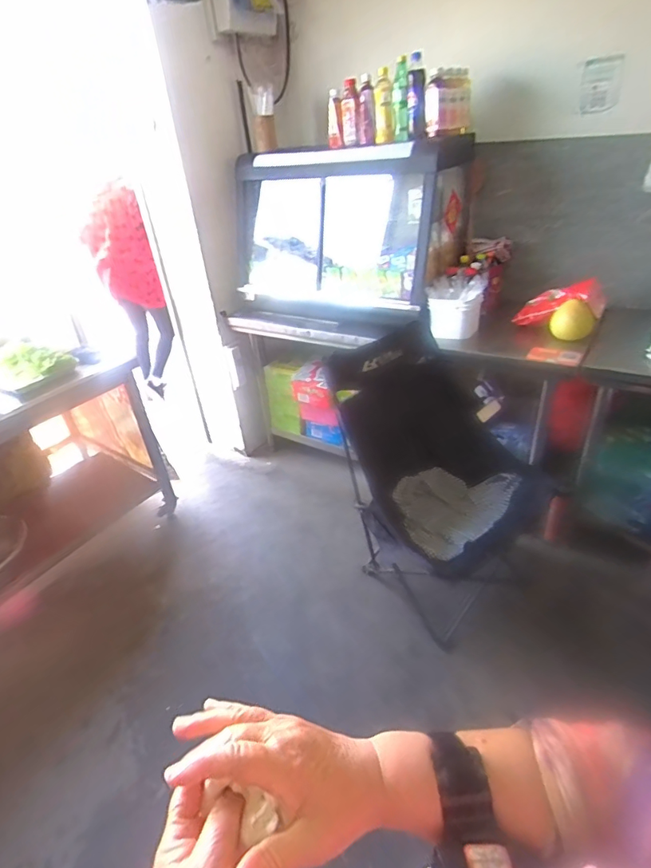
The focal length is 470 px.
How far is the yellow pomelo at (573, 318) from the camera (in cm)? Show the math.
Edge pixels: (549, 320), (597, 320)
Actual span ≈ 16.8 cm
Apparent span = 597 - 549 = 48 px
Distance from the camera = focal length × actual span / apparent span = 470 × 16.8 / 48 = 164.5 cm
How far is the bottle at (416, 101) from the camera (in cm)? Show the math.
Edge pixels: (417, 50), (416, 139)
Actual span ≈ 29.6 cm
Apparent span = √((417 - 416)² + (139 - 50)²) = 89 px
Distance from the camera = focal length × actual span / apparent span = 470 × 29.6 / 89 = 156.3 cm
